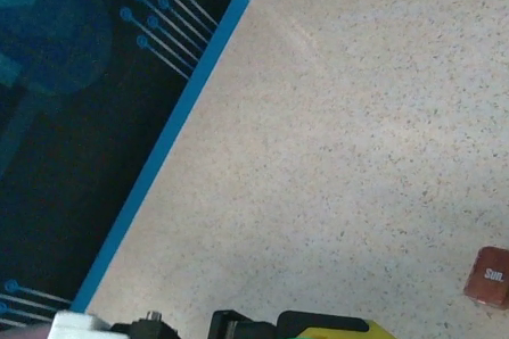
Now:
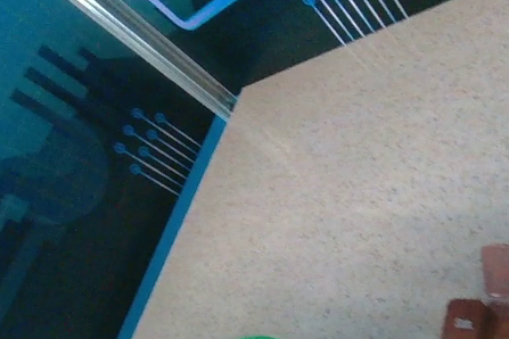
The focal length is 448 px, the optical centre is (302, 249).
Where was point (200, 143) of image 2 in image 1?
[217, 21]
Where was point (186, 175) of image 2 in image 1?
[198, 57]
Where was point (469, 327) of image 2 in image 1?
[499, 279]
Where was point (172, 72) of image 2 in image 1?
out of view
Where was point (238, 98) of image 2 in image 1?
out of view
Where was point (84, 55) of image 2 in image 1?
out of view
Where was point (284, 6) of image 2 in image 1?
out of view
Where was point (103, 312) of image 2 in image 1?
[99, 196]
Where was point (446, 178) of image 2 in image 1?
[499, 106]
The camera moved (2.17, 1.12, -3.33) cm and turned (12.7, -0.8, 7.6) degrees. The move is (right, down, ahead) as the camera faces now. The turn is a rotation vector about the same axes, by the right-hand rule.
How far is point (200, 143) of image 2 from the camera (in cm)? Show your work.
Same point in image 1: (217, 21)
Lens distortion: small
Corrected for the turn = (217, 21) rotated by (-12.7, 0.8, -7.6) degrees = (209, 147)
Disparity in x = 209 − 200 = 9 px, too small to triangulate
Depth by eye ≈ 88.4 cm
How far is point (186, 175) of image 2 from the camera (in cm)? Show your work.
Same point in image 1: (198, 57)
Lens distortion: small
Corrected for the turn = (198, 57) rotated by (-12.7, 0.8, -7.6) degrees = (194, 180)
Disparity in x = 194 − 186 = 8 px, too small to triangulate
Depth by eye ≈ 86.2 cm
